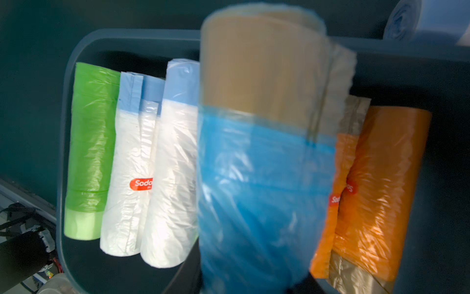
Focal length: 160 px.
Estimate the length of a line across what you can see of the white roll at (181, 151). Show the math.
Physical size: about 14.5 cm
Edges: (165, 267), (194, 61)
Size in the image = sqrt((194 - 165)^2 + (267 - 61)^2) = 208 px
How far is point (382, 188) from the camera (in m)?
0.124
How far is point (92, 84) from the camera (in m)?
0.134
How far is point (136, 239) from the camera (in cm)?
14.0
